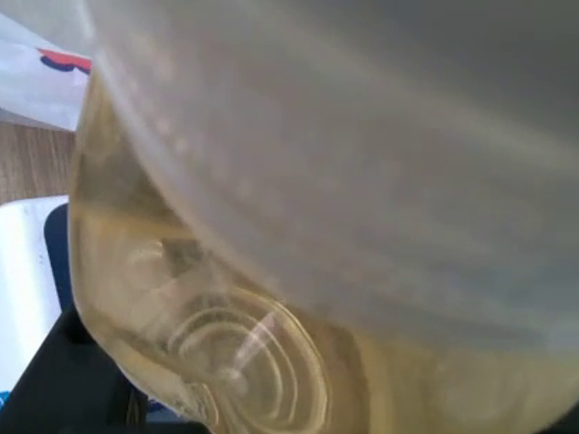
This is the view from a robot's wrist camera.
The estimated depth of the scanner @ (2, 298) from the camera is 142 millimetres.
The point at (20, 293) is at a depth of 139 millimetres.
The point at (24, 81) has a depth from the camera of 151 millimetres.
The camera sees the point at (20, 150) at a depth of 202 millimetres.
A string stretched from the point at (2, 28) to the point at (20, 293) would measure 146 millimetres.
As the crow flies, the scanner @ (2, 298) to the point at (20, 150) is 89 millimetres.
Straight-line distance, the point at (24, 81) to the point at (30, 90): 4 millimetres.
The range from the camera to the point at (30, 90) is 153 millimetres.
